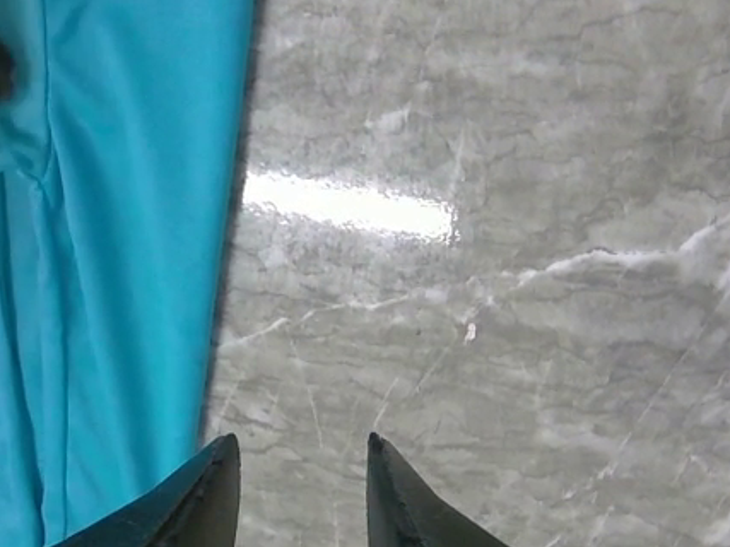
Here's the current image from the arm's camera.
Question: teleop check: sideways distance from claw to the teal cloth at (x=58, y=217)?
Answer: left 125 mm

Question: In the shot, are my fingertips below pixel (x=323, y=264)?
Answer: yes

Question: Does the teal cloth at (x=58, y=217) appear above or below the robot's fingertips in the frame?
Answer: above

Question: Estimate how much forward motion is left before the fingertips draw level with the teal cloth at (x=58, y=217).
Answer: 182 mm

